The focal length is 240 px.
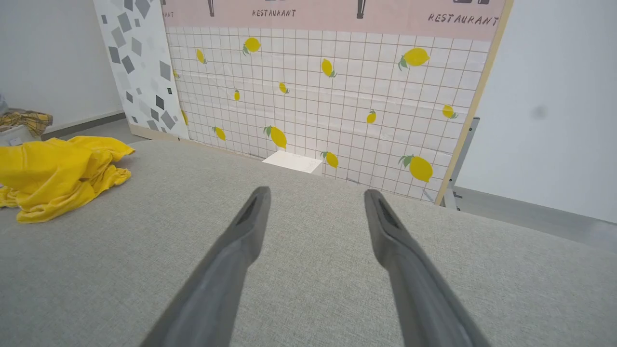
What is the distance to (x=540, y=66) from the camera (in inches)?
27.65

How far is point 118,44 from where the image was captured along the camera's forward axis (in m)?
1.184

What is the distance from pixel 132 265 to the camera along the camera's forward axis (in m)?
0.252

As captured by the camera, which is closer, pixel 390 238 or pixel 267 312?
pixel 390 238

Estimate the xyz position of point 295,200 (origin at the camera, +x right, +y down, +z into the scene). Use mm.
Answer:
(-17, 44, 364)

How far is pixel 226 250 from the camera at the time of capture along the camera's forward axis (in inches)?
2.83

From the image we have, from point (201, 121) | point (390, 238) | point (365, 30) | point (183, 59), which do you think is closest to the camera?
point (390, 238)

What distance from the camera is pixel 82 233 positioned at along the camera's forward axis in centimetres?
29.0

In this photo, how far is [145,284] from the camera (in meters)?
0.234

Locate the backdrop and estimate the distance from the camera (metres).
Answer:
(337, 96), 0.838 metres

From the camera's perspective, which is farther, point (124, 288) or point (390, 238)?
point (124, 288)

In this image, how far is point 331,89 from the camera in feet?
2.743

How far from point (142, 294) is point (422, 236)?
0.325 meters

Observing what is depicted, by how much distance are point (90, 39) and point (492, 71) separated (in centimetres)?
216.5

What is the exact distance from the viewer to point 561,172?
0.794 m

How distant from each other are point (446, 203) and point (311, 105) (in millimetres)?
625

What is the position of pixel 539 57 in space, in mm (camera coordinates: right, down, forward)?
(718, -356, 693)

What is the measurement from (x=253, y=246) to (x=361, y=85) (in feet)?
2.621
